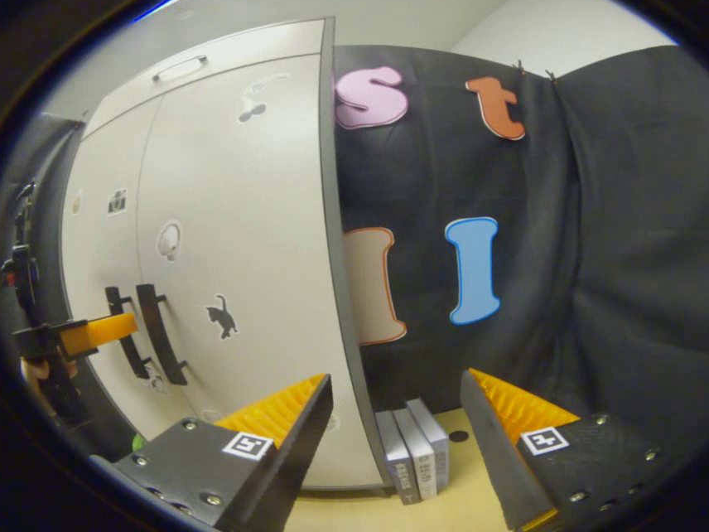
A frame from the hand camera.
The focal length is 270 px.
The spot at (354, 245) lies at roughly 0.555 metres from the camera.
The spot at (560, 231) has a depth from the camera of 0.545 metres.
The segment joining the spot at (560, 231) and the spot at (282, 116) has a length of 0.700 metres.
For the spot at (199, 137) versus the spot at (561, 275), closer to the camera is the spot at (199, 137).
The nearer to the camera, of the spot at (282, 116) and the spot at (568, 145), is the spot at (282, 116).
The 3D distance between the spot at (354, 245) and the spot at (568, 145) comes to 0.731 metres.
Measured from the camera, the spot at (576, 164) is 0.530 metres away.
